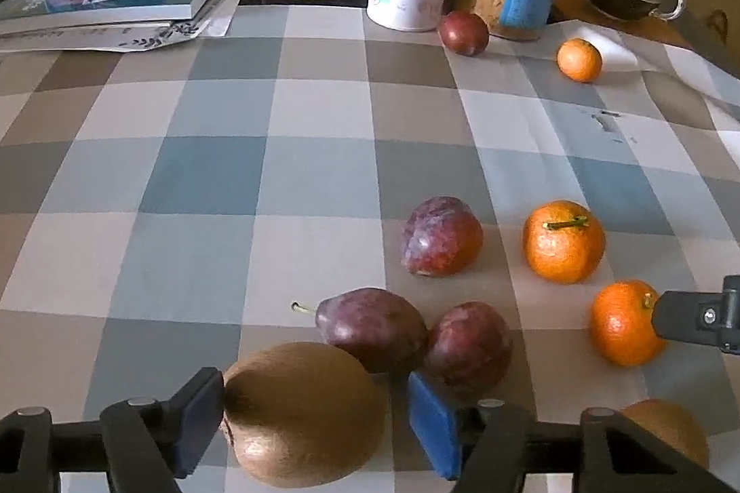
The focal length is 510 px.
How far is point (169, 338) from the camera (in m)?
0.214
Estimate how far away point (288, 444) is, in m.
0.150
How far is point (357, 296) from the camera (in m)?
0.196
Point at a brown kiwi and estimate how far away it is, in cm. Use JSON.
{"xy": [304, 416], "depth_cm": 15.2}
